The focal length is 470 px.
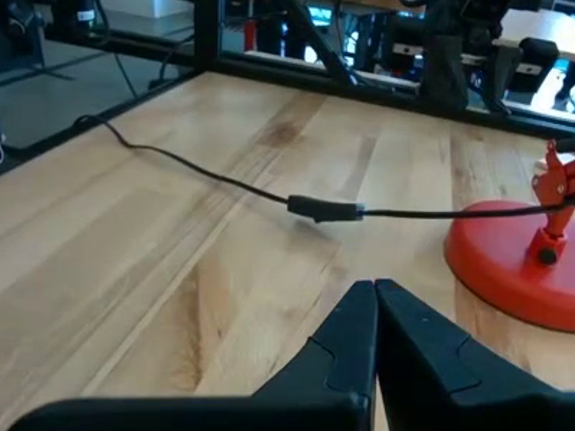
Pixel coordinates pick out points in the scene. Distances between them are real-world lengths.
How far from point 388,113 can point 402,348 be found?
63.2cm

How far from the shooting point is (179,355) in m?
0.26

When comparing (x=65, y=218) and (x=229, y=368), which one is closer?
(x=229, y=368)

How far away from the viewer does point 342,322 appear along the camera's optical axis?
8.0 centimetres

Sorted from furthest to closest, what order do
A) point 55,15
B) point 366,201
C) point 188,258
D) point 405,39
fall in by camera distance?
point 55,15 > point 405,39 > point 366,201 > point 188,258

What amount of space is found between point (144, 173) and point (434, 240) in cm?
26.6

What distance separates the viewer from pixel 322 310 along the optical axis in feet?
0.99

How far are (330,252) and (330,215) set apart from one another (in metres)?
0.03

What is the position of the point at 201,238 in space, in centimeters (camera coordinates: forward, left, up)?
(36.0, 6.3, -1.7)

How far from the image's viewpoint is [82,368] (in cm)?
25.2

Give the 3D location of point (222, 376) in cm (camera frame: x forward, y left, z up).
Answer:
(25.2, 3.4, -8.6)

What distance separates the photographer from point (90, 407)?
3.7 centimetres

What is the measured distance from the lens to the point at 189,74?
0.73 m

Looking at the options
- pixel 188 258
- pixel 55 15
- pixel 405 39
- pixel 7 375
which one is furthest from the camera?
pixel 55 15

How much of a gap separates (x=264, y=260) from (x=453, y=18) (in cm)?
33.9

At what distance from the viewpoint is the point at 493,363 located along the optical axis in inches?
2.49

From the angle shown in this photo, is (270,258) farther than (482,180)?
No

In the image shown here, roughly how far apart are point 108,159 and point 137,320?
221 mm

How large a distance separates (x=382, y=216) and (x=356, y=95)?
0.35 metres

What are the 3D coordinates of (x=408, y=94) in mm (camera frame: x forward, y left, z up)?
(697, -186, 185)

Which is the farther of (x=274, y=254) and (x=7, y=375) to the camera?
(x=274, y=254)

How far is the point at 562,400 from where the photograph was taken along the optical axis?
3.3 cm

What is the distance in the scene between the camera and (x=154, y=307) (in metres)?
0.29
